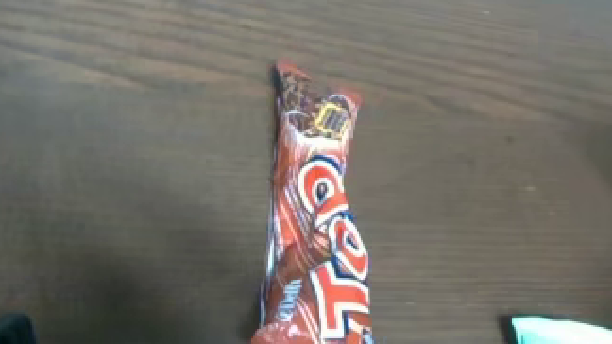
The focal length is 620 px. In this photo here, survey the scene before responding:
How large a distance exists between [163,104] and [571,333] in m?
0.227

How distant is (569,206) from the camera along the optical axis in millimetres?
357

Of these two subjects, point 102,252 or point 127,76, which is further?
point 127,76

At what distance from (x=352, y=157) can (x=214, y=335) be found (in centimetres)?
12.2

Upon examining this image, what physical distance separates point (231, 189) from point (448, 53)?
19.1cm

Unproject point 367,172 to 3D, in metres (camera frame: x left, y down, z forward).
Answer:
(-0.033, 0.000, 0.328)

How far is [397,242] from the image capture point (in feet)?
1.012

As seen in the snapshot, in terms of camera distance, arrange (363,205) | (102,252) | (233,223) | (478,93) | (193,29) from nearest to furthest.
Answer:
(102,252), (233,223), (363,205), (193,29), (478,93)

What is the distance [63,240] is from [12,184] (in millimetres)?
35

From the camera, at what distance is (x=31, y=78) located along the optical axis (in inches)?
11.87

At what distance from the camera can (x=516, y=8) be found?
462 millimetres

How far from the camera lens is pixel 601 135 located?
1.324ft

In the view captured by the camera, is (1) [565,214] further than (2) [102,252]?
Yes

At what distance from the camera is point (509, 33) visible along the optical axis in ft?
1.443

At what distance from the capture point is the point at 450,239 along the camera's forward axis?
319 mm

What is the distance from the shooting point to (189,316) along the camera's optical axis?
0.259m

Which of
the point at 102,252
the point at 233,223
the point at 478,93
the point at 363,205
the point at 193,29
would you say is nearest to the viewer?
the point at 102,252

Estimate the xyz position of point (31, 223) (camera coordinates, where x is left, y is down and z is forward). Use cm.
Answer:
(11.4, 2.1, 26.2)

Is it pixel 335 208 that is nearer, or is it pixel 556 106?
pixel 335 208

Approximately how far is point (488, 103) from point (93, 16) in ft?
0.798

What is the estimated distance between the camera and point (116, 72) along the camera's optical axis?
319 millimetres

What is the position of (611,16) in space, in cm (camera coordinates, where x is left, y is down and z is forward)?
(-25.8, -13.1, 49.8)

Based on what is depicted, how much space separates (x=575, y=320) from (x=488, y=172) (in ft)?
0.301
